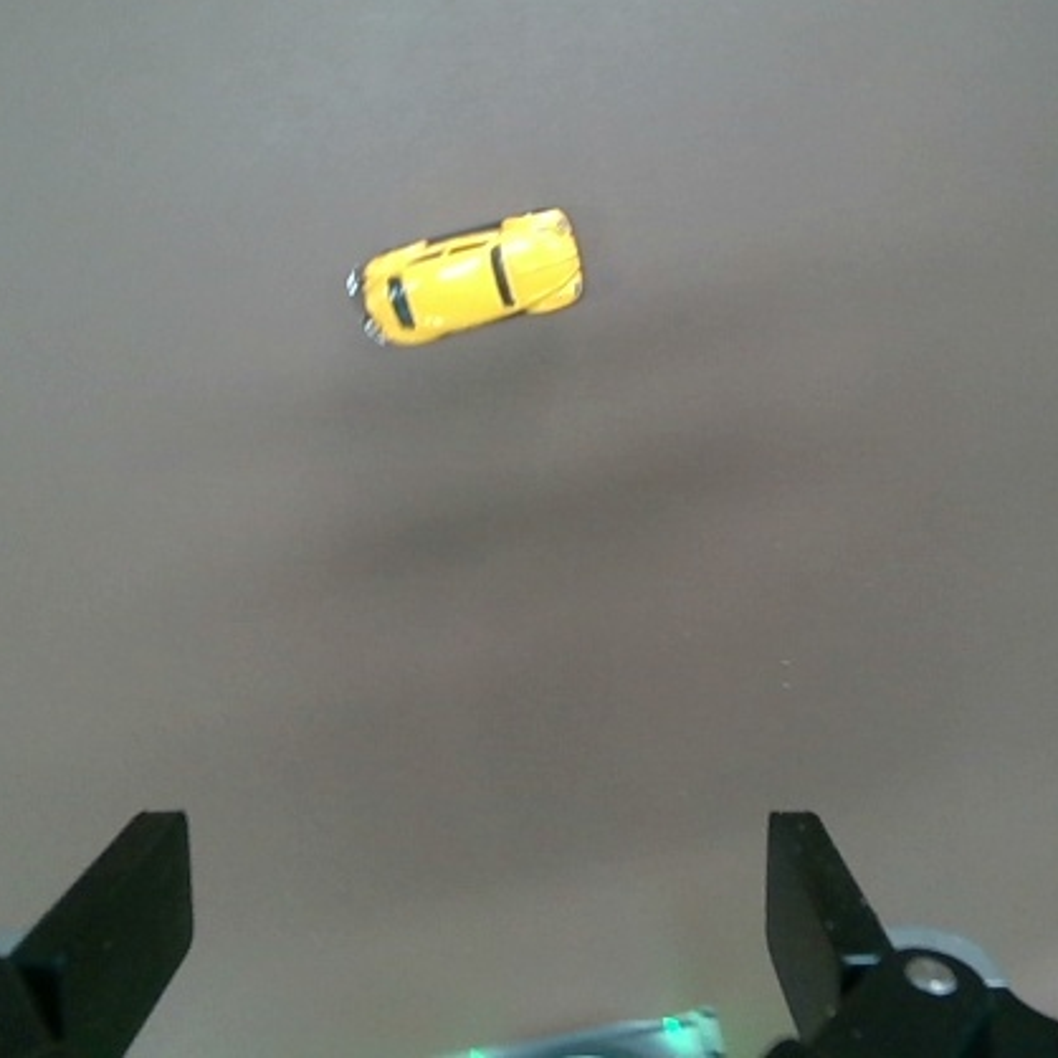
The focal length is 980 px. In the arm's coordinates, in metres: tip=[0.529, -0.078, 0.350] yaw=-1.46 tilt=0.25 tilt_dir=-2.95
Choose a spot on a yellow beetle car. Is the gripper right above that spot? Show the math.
Yellow beetle car: pixel (439, 287)
Spot straight below the gripper: (506, 347)
Offset right in the picture ≈ -0.030 m
Offset up in the picture ≈ 0.038 m
Picture right, in the arm's axes = (cos(yaw), sin(yaw)) = (cos(-1.46), sin(-1.46)) = (0.111, -0.994)
Picture up, in the arm's axes = (-sin(yaw), cos(yaw)) = (0.994, 0.111)
Move = offset right × picture right + offset up × picture up = -0.030 × (0.111, -0.994) + 0.038 × (0.994, 0.111) = (0.034, 0.034) m
Goal = tip + move = (0.529, -0.078) + (0.034, 0.034) = (0.563, -0.044) m
Distance to move = √(0.034² + 0.034²) = 0.048 m
Lined up (within 0.02 m)? 0.048 ≥ 0.02, so no
